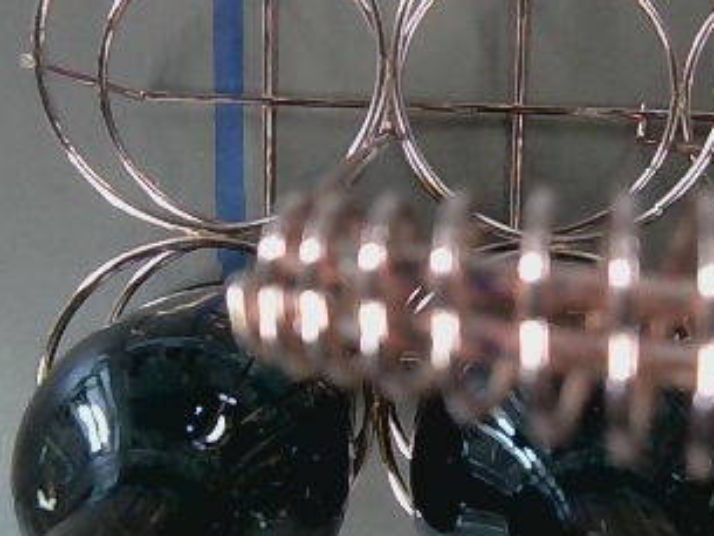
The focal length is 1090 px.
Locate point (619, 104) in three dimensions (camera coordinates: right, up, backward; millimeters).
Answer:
(92, 58, -383)

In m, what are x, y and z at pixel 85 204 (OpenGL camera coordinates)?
(-0.095, 0.022, -0.395)

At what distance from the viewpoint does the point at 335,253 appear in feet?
0.612

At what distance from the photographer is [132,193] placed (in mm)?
393

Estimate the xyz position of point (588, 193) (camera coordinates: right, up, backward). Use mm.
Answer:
(82, 27, -385)

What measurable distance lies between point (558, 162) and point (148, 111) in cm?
14.4

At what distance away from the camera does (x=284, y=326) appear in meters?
0.190

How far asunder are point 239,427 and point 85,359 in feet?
0.123

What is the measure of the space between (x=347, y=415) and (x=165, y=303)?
47 mm

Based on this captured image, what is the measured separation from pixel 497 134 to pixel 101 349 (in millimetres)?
197

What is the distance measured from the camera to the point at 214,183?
1.286 feet

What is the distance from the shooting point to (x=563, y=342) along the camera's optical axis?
0.157 m

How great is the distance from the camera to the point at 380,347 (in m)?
0.173

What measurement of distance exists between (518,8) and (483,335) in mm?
247

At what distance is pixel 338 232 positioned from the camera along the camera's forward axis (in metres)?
0.193

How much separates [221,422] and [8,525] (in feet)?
0.719

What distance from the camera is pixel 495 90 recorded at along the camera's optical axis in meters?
0.385

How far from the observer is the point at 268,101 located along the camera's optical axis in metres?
0.387
